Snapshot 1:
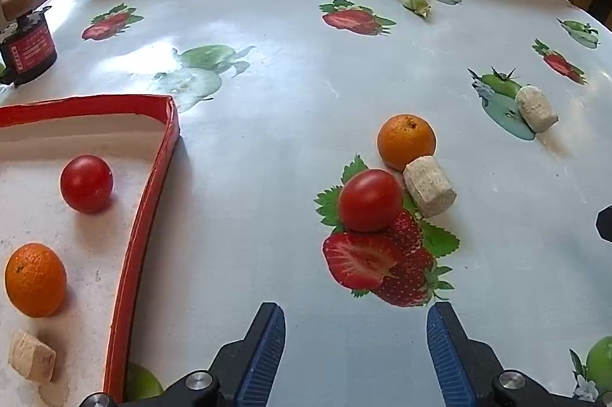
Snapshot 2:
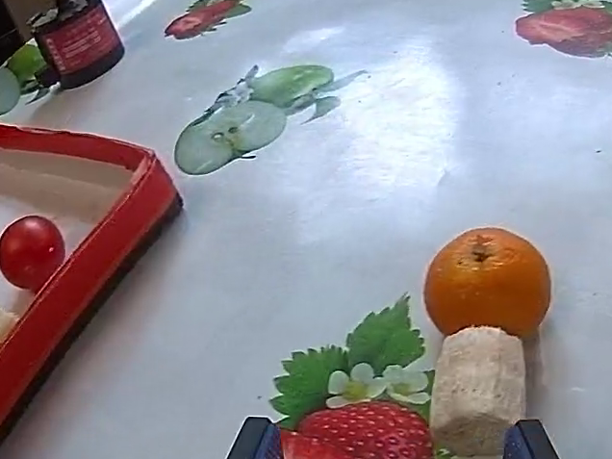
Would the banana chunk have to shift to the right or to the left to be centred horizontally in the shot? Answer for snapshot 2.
Left
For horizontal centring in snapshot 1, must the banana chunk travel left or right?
Left
